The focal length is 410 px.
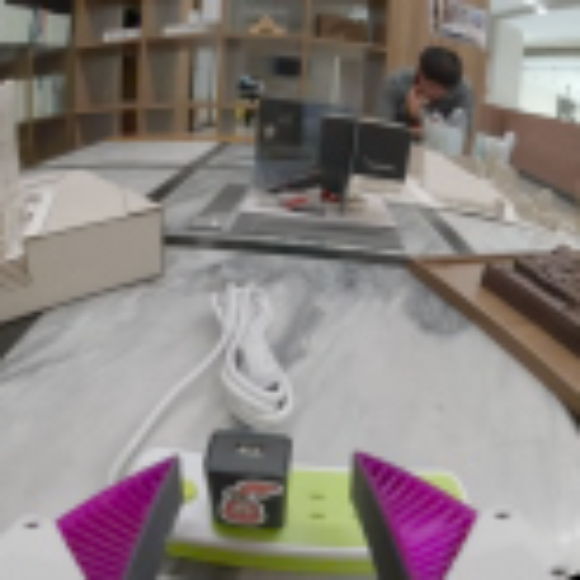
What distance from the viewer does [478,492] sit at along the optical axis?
0.24 meters

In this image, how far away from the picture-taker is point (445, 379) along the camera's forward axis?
36.1 centimetres

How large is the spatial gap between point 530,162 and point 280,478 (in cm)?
705.5

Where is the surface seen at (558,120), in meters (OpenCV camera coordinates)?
(4.173, -2.594, 4.868)

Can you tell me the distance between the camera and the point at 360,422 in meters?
0.31

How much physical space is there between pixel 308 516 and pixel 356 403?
13.9cm

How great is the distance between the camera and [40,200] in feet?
1.54

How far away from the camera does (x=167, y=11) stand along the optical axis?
273.6cm

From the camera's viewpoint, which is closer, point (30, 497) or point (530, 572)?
point (530, 572)

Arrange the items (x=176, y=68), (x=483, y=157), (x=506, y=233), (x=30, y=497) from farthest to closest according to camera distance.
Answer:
(x=176, y=68) → (x=483, y=157) → (x=506, y=233) → (x=30, y=497)

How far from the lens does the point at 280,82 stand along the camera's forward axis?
6.40 m

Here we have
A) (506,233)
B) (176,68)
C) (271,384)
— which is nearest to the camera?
(271,384)

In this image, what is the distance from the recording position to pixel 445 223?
82.5 cm

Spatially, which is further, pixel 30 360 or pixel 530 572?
pixel 30 360

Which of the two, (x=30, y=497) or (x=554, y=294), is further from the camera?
(x=554, y=294)

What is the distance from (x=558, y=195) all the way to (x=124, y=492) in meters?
6.66

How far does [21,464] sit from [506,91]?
7.76m

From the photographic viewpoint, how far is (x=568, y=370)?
0.37 metres

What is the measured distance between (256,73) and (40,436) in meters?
7.17

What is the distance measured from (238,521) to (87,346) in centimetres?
25.0

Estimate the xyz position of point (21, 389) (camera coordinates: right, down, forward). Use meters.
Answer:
(-0.225, 0.083, 0.288)

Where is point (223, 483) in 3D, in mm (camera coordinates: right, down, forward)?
(-28, 84, 165)

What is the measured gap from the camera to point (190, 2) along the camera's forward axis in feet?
9.20
